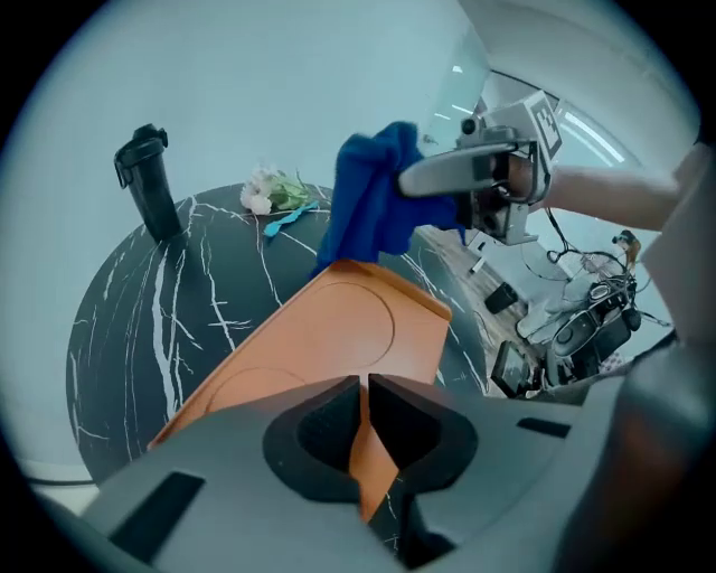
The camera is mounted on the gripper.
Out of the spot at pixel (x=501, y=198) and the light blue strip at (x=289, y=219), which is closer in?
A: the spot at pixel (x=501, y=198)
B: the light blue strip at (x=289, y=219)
A
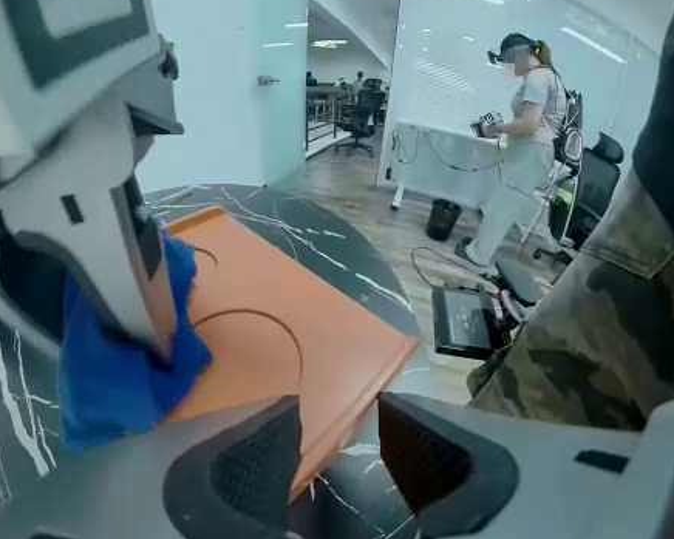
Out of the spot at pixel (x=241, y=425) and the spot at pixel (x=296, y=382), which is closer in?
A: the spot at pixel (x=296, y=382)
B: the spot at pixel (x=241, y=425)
B
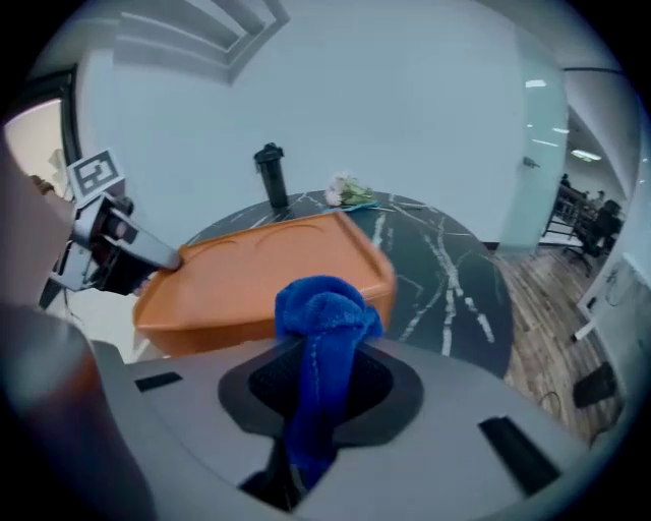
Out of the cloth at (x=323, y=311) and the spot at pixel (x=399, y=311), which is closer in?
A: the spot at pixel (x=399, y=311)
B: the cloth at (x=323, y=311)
B
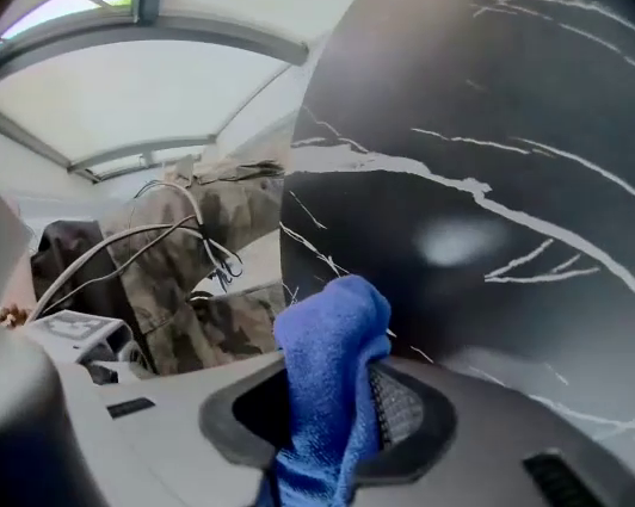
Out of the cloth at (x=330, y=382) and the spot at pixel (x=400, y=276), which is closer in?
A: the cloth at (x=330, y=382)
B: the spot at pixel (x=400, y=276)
A
